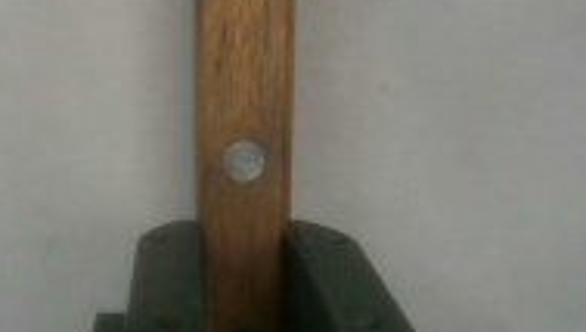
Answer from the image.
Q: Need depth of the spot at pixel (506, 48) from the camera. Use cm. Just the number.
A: 13.8
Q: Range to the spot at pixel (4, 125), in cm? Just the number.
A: 12.2
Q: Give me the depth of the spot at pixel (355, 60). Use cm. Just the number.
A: 13.3
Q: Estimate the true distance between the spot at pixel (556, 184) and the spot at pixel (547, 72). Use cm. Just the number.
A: 2.1
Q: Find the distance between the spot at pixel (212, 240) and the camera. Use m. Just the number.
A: 0.086
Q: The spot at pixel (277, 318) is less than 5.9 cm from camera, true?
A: No.
